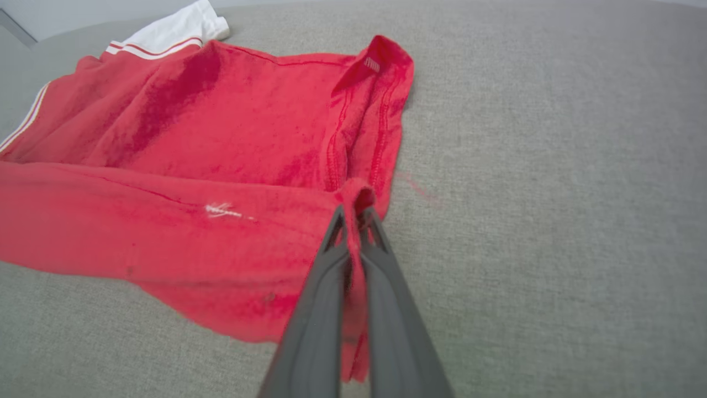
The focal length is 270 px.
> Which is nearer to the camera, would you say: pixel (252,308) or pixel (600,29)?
pixel (252,308)
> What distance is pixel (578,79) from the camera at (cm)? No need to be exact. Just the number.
20
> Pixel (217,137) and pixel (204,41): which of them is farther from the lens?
pixel (204,41)
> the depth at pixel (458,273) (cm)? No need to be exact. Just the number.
15
